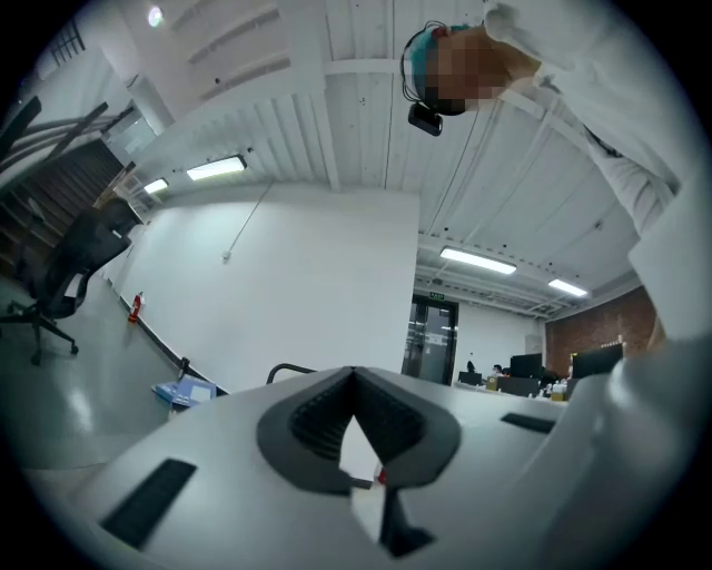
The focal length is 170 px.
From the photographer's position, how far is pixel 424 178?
155.1cm

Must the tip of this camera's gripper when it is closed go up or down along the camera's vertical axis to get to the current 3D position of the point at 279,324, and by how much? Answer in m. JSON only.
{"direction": "down", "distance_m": 0.261}

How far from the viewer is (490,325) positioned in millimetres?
3628

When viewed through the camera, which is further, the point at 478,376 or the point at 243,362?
the point at 478,376

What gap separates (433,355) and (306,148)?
440.2 centimetres

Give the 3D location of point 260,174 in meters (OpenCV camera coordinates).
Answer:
(-1.291, -1.497, 1.846)

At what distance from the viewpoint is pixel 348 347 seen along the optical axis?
118.1 centimetres

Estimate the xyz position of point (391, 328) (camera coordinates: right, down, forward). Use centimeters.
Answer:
(25.8, 33.1, 122.6)

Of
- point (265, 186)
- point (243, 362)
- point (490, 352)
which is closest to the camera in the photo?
point (243, 362)

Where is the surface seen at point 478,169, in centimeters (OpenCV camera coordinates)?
(119.5, -113.0, 123.7)

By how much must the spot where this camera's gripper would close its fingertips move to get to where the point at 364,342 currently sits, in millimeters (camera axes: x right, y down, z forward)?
(48, 368, 1084)

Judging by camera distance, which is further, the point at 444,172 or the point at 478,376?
the point at 478,376

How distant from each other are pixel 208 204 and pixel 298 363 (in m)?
2.620

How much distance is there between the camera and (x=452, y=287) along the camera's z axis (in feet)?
11.722

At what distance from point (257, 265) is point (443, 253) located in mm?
2093

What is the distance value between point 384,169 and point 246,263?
1713 mm

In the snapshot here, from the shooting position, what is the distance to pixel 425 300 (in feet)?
13.172

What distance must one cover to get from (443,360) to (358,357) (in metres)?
3.325

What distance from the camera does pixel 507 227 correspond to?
1.730m

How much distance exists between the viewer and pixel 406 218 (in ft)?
5.268

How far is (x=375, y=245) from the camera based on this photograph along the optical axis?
149.0 centimetres

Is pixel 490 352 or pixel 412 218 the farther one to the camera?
pixel 490 352

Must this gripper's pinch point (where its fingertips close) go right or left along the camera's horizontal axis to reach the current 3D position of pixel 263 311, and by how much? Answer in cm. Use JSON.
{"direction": "left", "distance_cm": 79.1}

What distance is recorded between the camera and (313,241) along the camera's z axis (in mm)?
1523

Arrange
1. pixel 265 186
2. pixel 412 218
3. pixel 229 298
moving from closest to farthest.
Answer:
pixel 229 298, pixel 412 218, pixel 265 186

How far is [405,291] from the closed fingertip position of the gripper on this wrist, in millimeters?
1283

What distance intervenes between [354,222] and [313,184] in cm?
84.4
